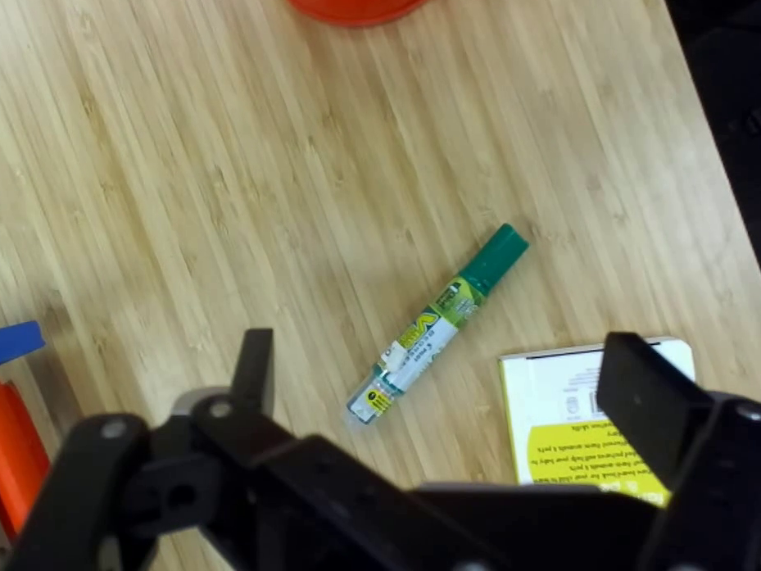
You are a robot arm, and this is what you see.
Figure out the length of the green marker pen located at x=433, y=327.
12.7 centimetres
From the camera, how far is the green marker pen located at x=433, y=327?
30.6 centimetres
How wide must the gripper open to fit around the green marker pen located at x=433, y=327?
2.0 centimetres
